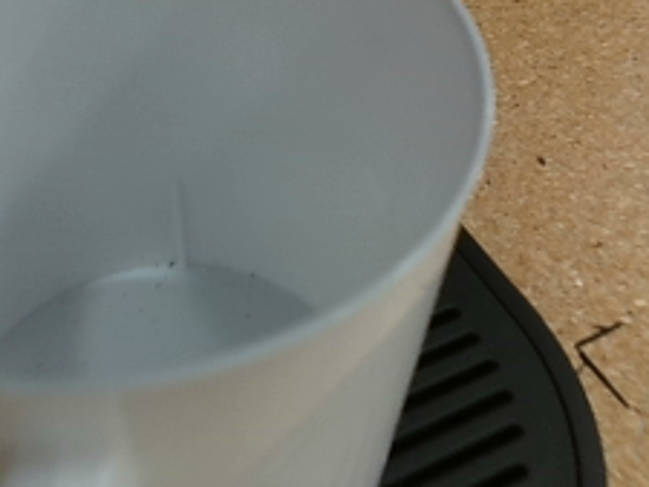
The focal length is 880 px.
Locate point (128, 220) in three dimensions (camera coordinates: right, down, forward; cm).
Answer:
(-3.2, -0.4, 14.5)

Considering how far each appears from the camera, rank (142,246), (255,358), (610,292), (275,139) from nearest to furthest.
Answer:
(255,358)
(275,139)
(142,246)
(610,292)

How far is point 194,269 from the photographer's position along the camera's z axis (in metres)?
0.153

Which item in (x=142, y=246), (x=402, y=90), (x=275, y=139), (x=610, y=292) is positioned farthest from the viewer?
(x=610, y=292)

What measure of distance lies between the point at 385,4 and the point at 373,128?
0.055ft

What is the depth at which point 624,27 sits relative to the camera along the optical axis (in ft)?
0.918

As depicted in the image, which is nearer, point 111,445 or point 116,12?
point 111,445

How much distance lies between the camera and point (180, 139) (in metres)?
0.133

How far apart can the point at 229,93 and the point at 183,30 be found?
11 millimetres

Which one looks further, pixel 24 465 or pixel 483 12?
pixel 483 12

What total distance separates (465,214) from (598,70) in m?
0.075

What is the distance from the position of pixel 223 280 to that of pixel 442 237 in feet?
0.271

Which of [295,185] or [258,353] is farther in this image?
[295,185]

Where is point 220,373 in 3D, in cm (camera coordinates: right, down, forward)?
(-0.8, 0.9, 6.4)

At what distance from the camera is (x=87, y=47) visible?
12.0cm

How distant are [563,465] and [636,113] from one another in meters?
0.137

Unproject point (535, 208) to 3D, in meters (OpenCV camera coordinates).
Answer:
(0.054, -0.009, 0.228)

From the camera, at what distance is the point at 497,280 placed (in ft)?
0.566

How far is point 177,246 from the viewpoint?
0.150 m

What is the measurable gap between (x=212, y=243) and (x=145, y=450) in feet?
0.267

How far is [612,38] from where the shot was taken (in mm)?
276

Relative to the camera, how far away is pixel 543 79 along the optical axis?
10.30 inches

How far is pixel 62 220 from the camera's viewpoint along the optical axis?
14.0cm
